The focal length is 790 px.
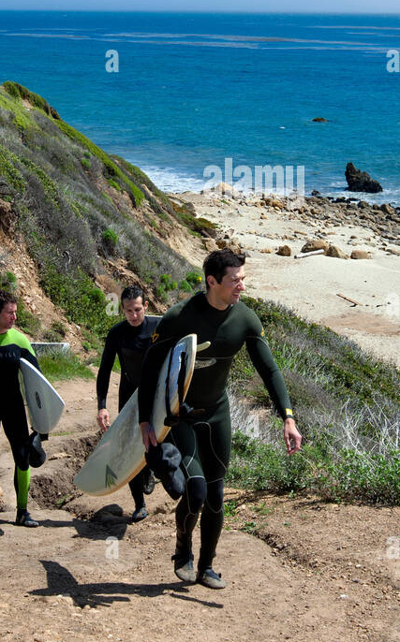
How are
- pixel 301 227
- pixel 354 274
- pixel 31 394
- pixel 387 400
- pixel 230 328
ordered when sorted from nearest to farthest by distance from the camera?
pixel 230 328 → pixel 31 394 → pixel 387 400 → pixel 354 274 → pixel 301 227

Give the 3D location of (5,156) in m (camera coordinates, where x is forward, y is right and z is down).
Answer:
(14.54, -3.56, -3.02)

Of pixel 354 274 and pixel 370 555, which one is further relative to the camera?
pixel 354 274

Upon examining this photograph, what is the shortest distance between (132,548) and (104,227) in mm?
11219

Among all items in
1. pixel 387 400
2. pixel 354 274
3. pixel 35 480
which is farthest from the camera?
pixel 354 274

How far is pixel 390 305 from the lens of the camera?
2453 centimetres

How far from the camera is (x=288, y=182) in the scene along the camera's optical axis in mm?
47125

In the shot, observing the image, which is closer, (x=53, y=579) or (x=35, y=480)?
(x=53, y=579)

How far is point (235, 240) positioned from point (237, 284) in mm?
27149

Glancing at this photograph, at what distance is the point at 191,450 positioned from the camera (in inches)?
206

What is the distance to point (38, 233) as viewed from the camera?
1400cm

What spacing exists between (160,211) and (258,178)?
24000mm

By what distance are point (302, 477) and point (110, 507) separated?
177 cm

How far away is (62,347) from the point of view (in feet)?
38.2

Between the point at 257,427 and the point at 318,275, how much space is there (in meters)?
19.0

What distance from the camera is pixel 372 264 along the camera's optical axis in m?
29.7

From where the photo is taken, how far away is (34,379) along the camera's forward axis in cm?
658

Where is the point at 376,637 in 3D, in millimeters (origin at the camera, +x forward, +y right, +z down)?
(4962, 1065, 1890)

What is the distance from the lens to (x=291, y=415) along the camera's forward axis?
17.6 feet

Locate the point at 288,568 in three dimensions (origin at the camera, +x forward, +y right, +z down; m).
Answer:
(6.09, 0.67, 1.81)

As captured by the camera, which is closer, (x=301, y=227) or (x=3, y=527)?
(x=3, y=527)

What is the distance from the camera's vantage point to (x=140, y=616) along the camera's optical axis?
17.0 ft

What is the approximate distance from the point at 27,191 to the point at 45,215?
55 centimetres
